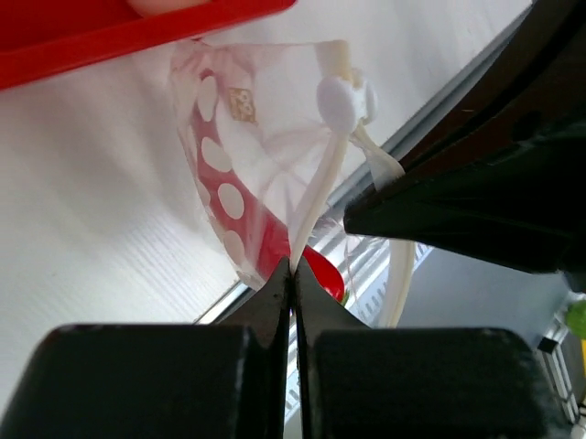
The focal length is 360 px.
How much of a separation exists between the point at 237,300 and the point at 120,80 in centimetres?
19.3

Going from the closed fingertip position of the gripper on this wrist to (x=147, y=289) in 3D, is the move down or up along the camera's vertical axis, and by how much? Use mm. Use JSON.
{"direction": "down", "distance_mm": 35}

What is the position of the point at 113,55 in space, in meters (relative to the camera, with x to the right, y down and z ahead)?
(-0.092, -0.083, 0.177)

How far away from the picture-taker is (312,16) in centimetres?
31.6

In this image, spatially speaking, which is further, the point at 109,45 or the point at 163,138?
the point at 163,138

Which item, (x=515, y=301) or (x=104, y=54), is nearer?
(x=104, y=54)

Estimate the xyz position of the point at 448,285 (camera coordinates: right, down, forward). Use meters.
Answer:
(0.207, 0.090, 0.479)

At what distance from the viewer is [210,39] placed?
0.876 ft

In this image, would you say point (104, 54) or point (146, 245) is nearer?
point (104, 54)

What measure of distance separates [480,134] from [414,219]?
1.58 inches

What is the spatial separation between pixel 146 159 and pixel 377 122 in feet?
0.771

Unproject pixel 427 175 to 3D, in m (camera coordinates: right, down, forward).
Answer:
(0.045, -0.015, 0.121)

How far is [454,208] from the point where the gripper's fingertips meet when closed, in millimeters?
67

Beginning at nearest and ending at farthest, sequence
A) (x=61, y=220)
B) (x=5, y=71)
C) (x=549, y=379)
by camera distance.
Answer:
1. (x=5, y=71)
2. (x=61, y=220)
3. (x=549, y=379)

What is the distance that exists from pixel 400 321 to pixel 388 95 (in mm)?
265

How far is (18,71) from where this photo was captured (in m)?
0.161

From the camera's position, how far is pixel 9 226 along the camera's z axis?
0.710 ft

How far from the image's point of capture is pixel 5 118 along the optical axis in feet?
0.686

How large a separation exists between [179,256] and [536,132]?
9.72 inches

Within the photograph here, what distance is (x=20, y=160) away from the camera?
8.47 inches

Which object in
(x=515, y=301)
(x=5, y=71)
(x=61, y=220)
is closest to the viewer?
(x=5, y=71)

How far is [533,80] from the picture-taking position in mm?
102

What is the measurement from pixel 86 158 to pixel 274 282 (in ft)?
0.620

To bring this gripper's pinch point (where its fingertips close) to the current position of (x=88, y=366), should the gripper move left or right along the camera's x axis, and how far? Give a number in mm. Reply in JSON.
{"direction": "left", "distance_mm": 17}

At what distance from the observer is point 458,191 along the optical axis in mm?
120

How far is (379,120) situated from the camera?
376 millimetres

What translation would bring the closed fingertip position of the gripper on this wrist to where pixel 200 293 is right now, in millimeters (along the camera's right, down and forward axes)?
(-76, 43, 143)
